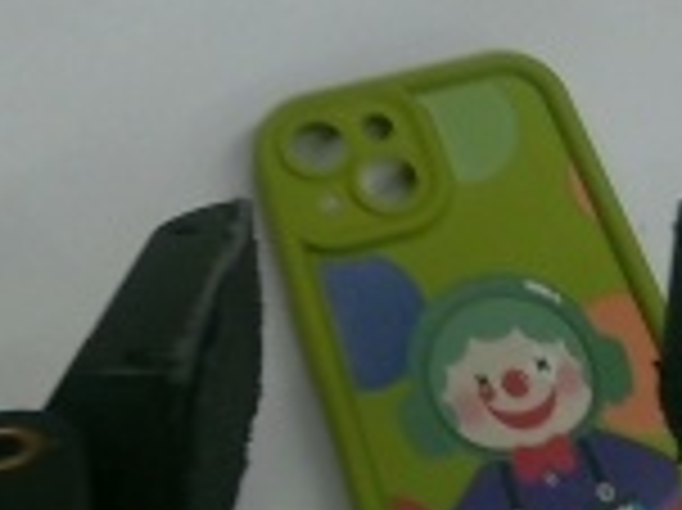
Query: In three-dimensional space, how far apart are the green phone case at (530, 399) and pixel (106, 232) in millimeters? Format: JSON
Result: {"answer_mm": 101}
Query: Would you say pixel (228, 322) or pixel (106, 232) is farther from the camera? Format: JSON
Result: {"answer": "pixel (106, 232)"}
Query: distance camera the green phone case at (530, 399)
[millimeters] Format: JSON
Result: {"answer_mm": 199}
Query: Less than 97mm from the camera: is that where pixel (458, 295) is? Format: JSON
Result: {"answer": false}
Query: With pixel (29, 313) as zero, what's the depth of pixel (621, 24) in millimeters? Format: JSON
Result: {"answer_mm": 36}
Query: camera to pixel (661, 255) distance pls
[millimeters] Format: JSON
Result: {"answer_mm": 225}
